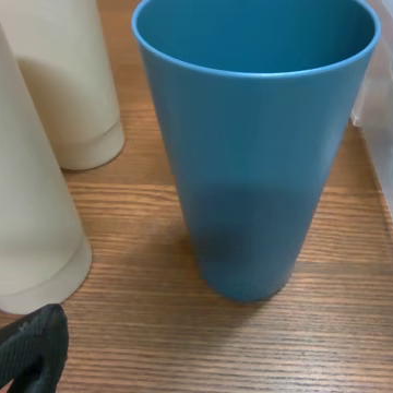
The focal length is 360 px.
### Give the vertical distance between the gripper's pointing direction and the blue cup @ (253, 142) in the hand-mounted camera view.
Just 1.4 inches up.

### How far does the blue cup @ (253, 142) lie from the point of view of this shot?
About 4.9 inches.

